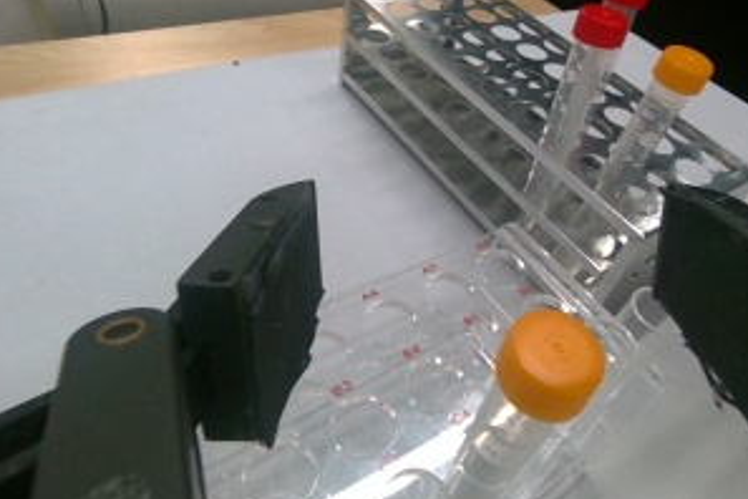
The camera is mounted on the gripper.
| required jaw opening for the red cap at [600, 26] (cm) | 2.0 |
